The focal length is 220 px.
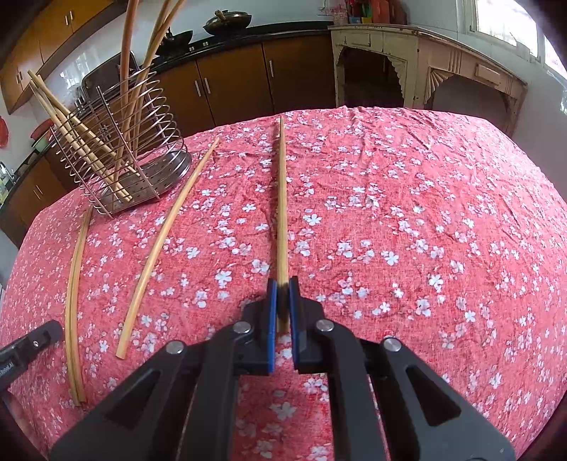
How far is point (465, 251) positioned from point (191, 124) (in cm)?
140.9

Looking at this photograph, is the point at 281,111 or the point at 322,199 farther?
the point at 281,111

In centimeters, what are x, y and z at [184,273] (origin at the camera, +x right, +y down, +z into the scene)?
(-7.0, 3.0, 14.2)

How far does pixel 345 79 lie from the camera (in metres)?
0.980

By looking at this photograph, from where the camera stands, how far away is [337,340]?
6.9cm

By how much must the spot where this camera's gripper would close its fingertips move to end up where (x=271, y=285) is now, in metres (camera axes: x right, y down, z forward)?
(-0.007, -0.009, -0.019)

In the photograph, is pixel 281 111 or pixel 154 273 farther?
pixel 281 111

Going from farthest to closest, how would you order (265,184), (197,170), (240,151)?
(240,151), (197,170), (265,184)

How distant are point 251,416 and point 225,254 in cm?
10.7

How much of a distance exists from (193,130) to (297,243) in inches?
52.56

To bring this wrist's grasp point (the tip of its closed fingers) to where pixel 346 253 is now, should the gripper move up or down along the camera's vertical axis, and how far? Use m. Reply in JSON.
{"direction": "up", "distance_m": 0.023}

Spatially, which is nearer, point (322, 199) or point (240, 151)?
point (322, 199)

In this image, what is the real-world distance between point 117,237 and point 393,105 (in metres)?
1.084

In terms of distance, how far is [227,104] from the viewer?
109.9cm

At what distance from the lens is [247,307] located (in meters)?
0.094

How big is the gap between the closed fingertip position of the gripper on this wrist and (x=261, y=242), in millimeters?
40

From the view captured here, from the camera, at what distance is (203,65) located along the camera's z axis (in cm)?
87.3

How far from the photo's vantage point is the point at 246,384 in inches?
3.72

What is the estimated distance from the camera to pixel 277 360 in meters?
0.102

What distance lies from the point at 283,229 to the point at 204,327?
0.275ft

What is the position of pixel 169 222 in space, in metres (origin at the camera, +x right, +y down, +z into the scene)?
(-0.098, -0.008, 0.171)

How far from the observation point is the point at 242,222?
16.7cm

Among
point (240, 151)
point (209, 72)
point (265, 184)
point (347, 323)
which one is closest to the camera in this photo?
point (347, 323)

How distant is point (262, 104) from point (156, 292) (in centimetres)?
129.0

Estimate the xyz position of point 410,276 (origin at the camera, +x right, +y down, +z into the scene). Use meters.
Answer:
(0.082, 0.029, 0.120)

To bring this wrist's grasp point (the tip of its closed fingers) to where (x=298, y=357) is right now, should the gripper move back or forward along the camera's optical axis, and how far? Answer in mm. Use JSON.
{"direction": "back", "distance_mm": 61}

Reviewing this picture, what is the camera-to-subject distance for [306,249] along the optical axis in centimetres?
14.3
